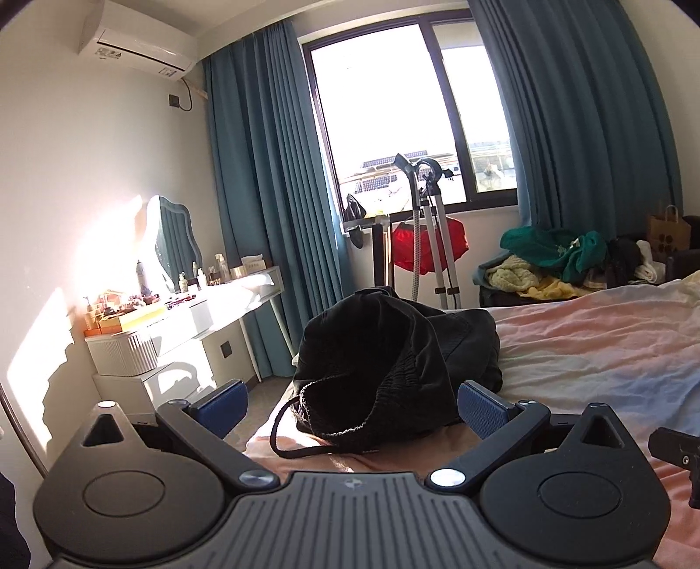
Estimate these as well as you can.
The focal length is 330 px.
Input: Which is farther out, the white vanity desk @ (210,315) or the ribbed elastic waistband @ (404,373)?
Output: The white vanity desk.
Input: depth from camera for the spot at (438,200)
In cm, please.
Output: 125.6 centimeters.
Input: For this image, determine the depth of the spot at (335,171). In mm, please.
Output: 2074 millimeters.
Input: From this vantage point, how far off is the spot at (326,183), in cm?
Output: 184.6 centimeters.
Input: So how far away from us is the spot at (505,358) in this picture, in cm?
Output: 58.8 centimeters.
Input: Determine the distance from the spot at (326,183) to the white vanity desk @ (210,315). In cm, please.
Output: 102.9 centimeters.
